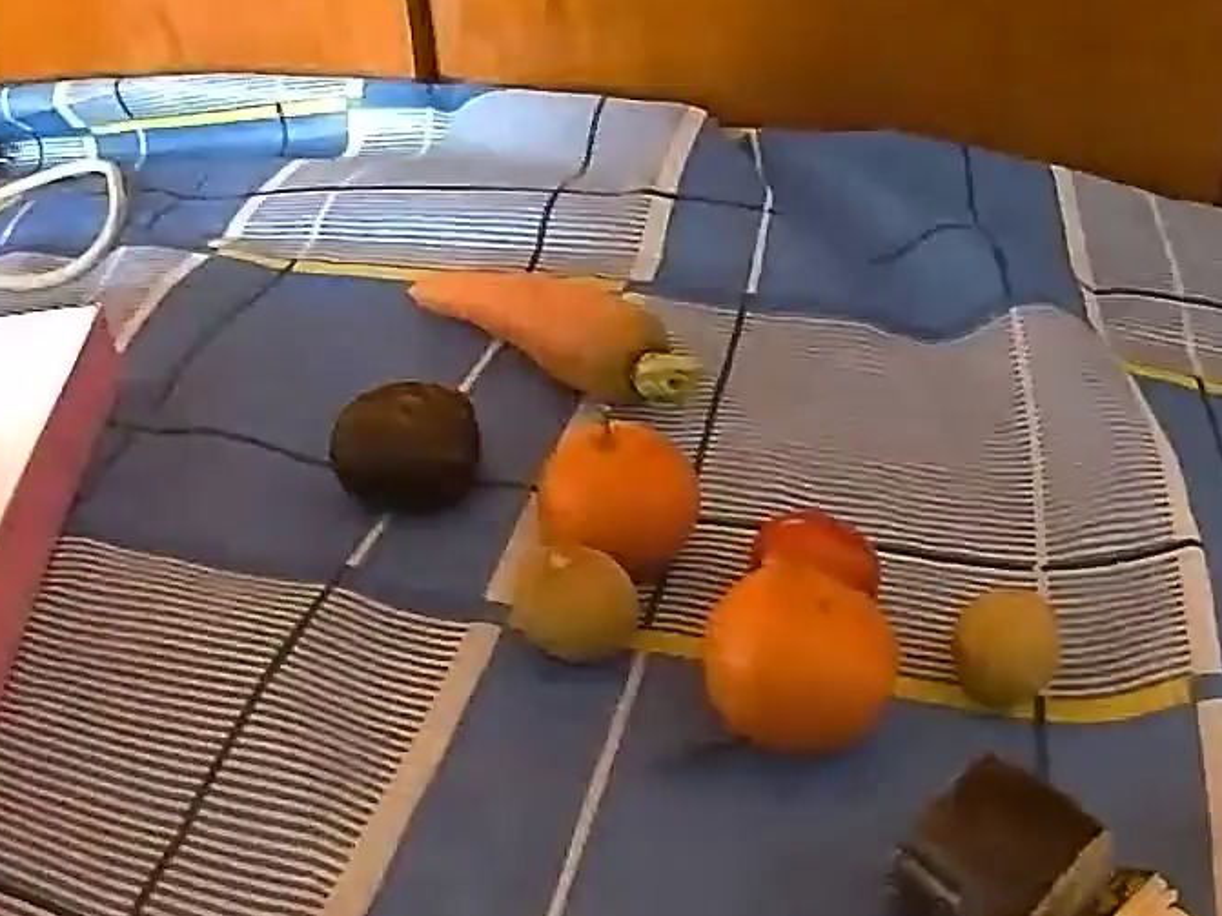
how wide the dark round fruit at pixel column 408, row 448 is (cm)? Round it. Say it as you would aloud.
Four centimetres.
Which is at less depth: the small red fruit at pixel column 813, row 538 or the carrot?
The small red fruit.
